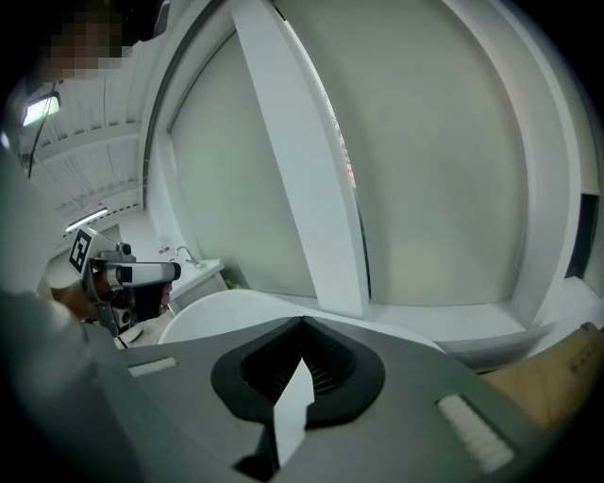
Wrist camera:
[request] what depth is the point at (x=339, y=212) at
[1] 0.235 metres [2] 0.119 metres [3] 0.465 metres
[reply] 3
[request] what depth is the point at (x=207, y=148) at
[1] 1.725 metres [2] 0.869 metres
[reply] 2
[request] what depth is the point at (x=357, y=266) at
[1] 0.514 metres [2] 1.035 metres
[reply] 1
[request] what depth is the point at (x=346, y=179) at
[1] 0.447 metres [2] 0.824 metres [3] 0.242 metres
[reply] 1
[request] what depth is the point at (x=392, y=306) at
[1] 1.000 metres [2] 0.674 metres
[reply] 2
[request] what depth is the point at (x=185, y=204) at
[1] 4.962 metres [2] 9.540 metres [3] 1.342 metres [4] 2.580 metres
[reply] 3
